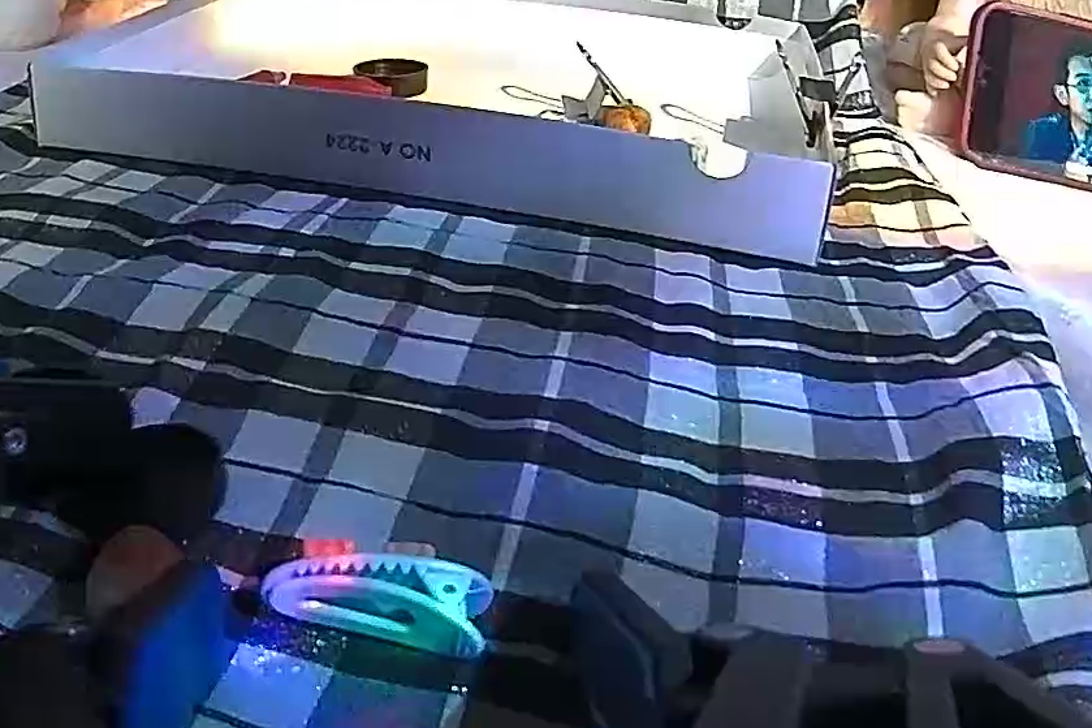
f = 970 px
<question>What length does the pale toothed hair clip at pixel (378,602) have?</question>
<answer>About 1.5 inches, I think.</answer>
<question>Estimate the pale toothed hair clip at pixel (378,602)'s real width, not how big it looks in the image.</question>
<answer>About 0.6 inches.</answer>
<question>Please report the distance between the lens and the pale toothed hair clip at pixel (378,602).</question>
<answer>6.5 inches, roughly.</answer>
